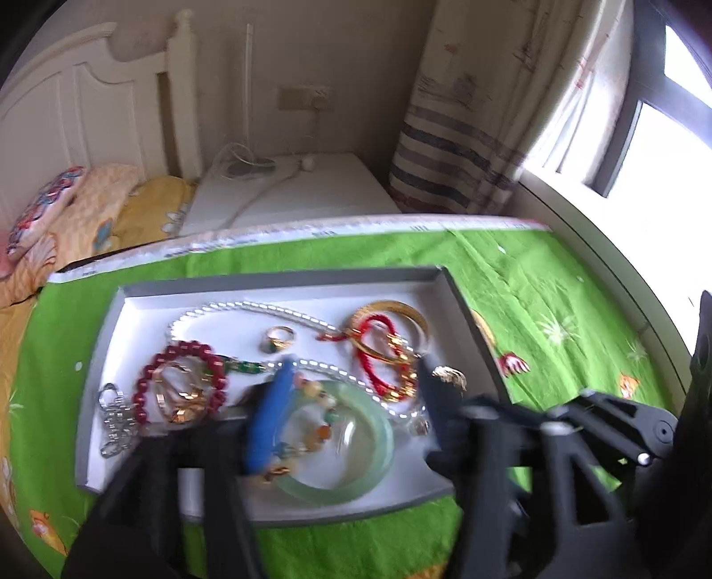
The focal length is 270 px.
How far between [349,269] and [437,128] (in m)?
0.563

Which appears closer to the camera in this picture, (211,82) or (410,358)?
(410,358)

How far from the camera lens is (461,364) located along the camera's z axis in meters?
0.197

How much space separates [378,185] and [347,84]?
1.243ft

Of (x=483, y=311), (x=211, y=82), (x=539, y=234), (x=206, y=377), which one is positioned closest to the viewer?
(x=206, y=377)

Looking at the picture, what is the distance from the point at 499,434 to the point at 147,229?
0.733 m

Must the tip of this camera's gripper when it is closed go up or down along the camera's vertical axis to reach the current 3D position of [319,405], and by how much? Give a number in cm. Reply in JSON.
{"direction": "down", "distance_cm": 3.1}

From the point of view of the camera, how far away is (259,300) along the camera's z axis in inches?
8.36

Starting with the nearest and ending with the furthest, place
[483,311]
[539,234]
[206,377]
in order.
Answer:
[206,377] < [483,311] < [539,234]

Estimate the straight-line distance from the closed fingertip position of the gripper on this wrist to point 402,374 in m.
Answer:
0.069

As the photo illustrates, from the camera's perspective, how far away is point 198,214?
1.792 ft

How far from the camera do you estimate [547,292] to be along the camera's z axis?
0.920 feet

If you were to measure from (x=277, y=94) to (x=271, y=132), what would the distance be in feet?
0.432

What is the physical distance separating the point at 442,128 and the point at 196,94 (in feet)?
2.348

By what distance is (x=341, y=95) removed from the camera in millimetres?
719

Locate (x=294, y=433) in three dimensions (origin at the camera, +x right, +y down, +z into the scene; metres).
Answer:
(-0.035, 0.081, 0.142)

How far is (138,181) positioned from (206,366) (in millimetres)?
860

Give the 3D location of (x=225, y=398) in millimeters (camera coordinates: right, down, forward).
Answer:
(-81, 66, 149)

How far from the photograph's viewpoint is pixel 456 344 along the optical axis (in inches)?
8.09

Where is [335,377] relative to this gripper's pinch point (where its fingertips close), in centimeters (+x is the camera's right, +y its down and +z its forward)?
(-1.3, 2.2, 5.0)

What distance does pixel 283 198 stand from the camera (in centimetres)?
61.3

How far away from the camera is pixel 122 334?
0.544 ft

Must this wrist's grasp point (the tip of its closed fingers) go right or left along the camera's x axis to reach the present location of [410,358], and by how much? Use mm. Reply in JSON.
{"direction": "right", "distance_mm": 41}

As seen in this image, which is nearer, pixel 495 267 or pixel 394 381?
pixel 394 381

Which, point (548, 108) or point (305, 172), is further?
point (305, 172)

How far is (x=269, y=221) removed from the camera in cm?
54.7

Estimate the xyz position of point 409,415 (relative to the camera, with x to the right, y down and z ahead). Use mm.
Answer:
(36, 82, 169)
